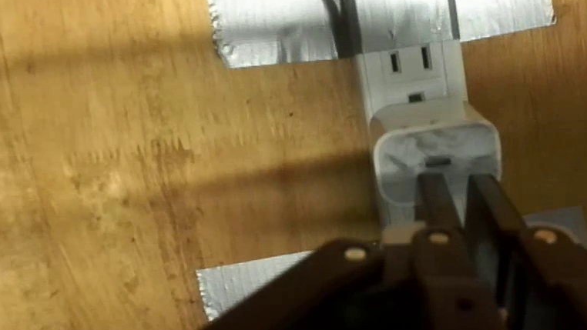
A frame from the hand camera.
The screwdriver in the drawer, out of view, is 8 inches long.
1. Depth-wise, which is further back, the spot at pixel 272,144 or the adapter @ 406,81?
The spot at pixel 272,144 is further.
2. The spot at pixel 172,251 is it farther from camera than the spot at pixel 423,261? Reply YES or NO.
YES
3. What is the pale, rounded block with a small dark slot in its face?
It is a charging adapter.
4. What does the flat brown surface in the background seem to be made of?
Wood
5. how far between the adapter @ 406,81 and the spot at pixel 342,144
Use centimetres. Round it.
roughly 5 cm
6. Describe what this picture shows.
A dark gripper reaches toward a white plug-in adapter on a power strip that is taped to a wooden surface.
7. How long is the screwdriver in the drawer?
The screwdriver is 8 inches long.
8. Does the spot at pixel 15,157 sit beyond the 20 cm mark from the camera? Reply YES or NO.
YES
